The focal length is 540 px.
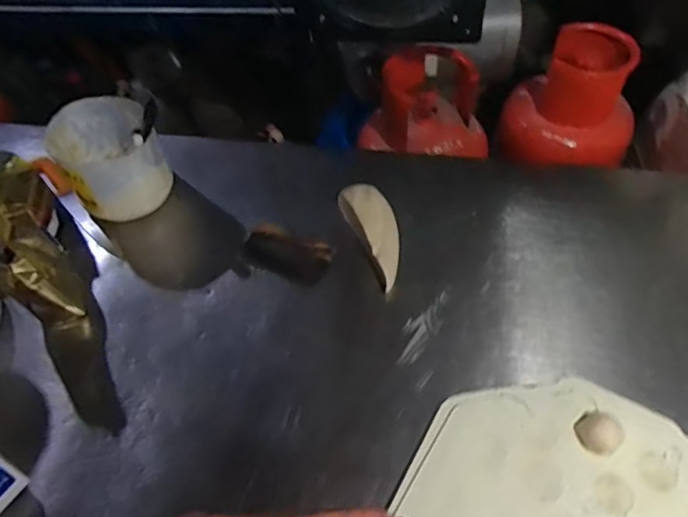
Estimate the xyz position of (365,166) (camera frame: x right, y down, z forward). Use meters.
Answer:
(0.042, -0.180, 1.055)

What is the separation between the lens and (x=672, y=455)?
64.8 centimetres

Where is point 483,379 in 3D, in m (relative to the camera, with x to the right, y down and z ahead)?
(0.186, 0.161, 0.721)

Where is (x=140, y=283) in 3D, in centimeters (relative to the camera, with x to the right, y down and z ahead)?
(-32.9, 4.0, 87.4)

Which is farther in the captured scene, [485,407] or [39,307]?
[39,307]

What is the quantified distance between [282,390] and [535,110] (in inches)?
35.41

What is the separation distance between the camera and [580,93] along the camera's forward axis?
1.202m

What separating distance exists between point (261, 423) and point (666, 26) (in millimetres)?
1411

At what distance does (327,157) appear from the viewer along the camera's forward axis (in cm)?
104.3

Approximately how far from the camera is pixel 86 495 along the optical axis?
0.679 meters

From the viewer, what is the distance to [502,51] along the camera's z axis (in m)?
1.363

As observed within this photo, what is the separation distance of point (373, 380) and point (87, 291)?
1.472ft

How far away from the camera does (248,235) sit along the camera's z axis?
0.891 metres

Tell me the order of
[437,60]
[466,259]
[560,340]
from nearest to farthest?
[560,340] < [466,259] < [437,60]

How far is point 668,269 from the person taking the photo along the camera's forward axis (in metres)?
0.812

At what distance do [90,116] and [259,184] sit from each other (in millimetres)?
310

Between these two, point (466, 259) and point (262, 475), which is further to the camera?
point (466, 259)

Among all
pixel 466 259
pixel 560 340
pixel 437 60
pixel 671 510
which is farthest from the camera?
pixel 437 60

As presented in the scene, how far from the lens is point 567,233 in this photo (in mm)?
845

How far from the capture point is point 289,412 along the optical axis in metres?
0.720

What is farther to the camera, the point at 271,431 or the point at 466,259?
the point at 466,259

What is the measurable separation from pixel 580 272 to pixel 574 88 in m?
0.584

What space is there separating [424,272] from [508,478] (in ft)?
1.021
